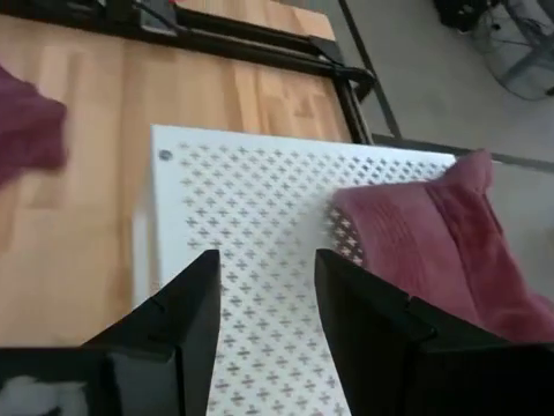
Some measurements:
Prompt: What depth does the camera see the spot at (290, 399) at (centimeters)? Just the number.
Response: 22.2

Prompt: How much is the distance from the spot at (362, 272) to the spot at (206, 376) (centimeters)? Just the number.
Response: 4.3

Prompt: which one is more distant the spot at (276, 298) or the spot at (206, 376)
Response: spot at (276, 298)

Prompt: Can you estimate how far the spot at (278, 318) is from the spot at (167, 324) (centimeters)? Just the number.
Response: 19.0

Prompt: From the spot at (276, 298), how far is the spot at (290, 399) (centimeters)? Just the number.
Response: 6.0

Prompt: which is nearer, the spot at (278, 318) or the spot at (469, 142)
Response: spot at (278, 318)

